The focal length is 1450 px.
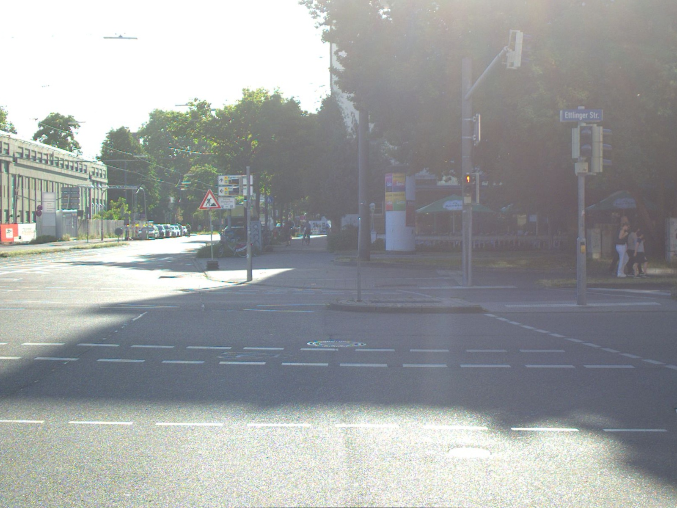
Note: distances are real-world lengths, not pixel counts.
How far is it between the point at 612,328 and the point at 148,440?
11895 millimetres

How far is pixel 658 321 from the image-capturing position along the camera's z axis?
22609 mm

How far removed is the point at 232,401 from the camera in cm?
1306

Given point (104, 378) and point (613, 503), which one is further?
point (104, 378)

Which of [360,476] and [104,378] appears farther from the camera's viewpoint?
[104,378]

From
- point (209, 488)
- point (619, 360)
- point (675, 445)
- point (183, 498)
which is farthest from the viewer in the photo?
point (619, 360)

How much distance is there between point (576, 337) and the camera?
20.0 metres

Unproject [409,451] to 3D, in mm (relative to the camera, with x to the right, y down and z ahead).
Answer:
(503, 1388, 10265)

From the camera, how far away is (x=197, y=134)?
7908 cm

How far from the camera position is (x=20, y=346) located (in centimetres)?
1799

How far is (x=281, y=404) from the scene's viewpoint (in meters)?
12.9

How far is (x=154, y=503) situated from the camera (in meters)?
8.30

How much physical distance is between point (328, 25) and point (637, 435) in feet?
139

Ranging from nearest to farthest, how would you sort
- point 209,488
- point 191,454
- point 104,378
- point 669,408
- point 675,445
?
point 209,488 → point 191,454 → point 675,445 → point 669,408 → point 104,378

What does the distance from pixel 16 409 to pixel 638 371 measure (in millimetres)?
7136

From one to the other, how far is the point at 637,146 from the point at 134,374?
30.1 metres

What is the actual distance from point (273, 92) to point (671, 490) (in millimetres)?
69966

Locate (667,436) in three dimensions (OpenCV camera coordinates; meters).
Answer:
(2.57, 1.42, 11.31)

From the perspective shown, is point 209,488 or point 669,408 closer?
point 209,488

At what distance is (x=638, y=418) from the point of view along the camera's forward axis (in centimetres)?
1224

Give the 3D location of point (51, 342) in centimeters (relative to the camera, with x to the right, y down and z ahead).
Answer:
(-371, 114, 1878)

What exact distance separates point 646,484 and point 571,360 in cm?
812

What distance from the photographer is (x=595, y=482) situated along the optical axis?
9.29 m
